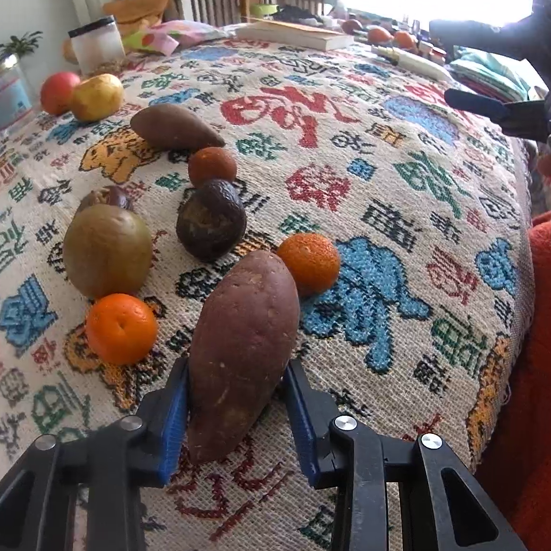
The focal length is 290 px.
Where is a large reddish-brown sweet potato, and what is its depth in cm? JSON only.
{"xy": [241, 344], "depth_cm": 9.9}
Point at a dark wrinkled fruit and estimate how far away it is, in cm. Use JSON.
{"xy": [210, 227], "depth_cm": 14.5}
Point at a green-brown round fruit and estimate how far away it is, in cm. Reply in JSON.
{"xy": [107, 250], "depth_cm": 12.5}
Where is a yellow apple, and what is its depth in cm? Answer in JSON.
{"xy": [96, 97], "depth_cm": 24.4}
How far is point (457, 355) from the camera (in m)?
0.124
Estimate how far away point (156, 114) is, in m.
0.199
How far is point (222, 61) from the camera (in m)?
0.344
